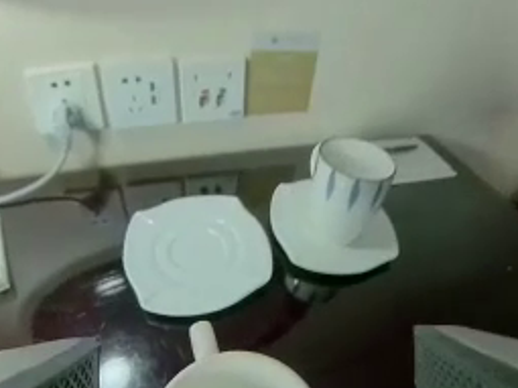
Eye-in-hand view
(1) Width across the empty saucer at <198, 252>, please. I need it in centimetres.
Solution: 14.5 cm.
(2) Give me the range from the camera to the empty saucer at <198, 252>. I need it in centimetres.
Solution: 29.7 cm.
